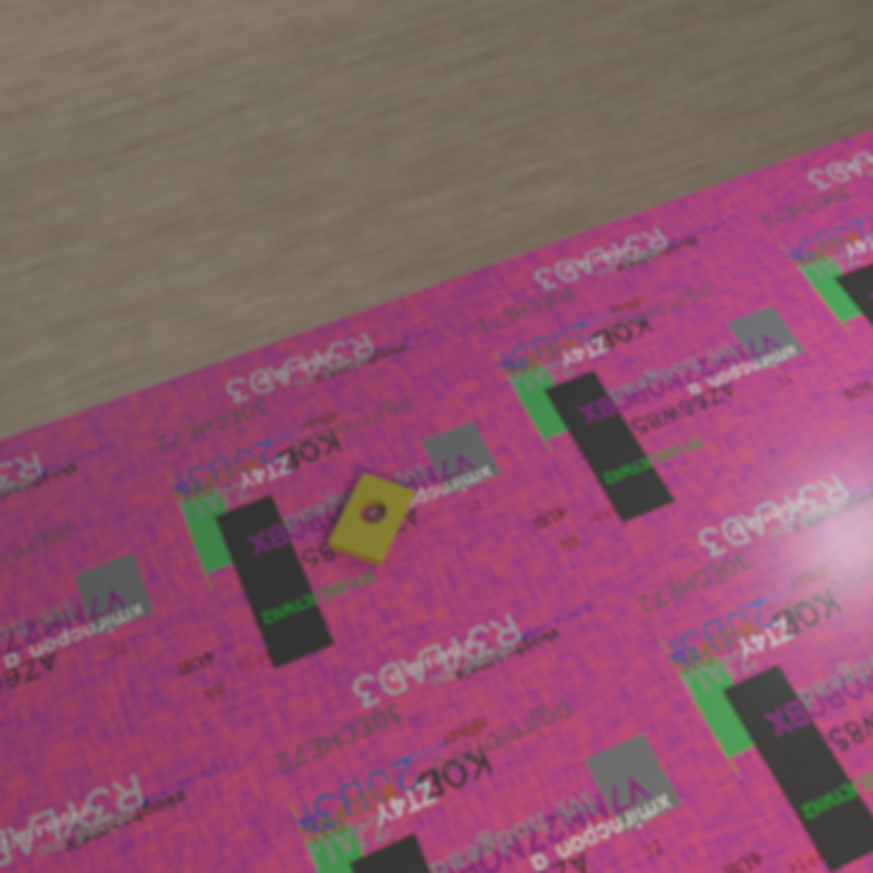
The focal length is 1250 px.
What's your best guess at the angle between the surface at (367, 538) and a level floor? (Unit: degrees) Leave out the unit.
1
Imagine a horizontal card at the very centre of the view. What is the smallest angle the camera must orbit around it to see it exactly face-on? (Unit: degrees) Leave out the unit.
32
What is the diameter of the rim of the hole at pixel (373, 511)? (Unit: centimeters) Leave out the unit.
2.2
